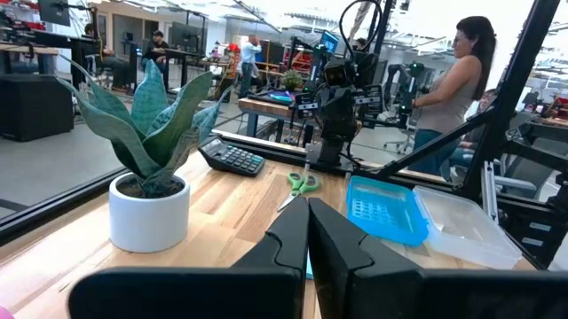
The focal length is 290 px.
Input: Is the point at (264, 242) set back farther from the camera than the point at (285, 34)?
A. No
B. Yes
Output: A
Input: I need to know which is nearer the camera, the point at (513, 116) or the point at (263, 53).
A. the point at (263, 53)
B. the point at (513, 116)
Output: B
Input: need distance the point at (109, 109) to the point at (222, 38)
A. 4.5 m
B. 7.1 m
C. 2.8 m
D. 11.2 m
Output: A
Input: Find the distance between the point at (109, 109) and the camera.
A. 0.2 m
B. 0.3 m
Output: B
Input: distance from camera to the point at (222, 38)?
A. 4.3 m
B. 2.0 m
Output: A
Input: Depth reading at the point at (14, 145)?
A. 2.5 m
B. 7.8 m
C. 1.4 m
D. 4.4 m
Output: A
